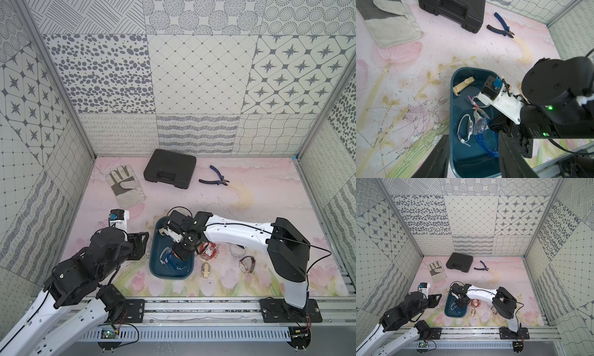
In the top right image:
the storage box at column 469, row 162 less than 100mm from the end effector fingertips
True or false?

False.

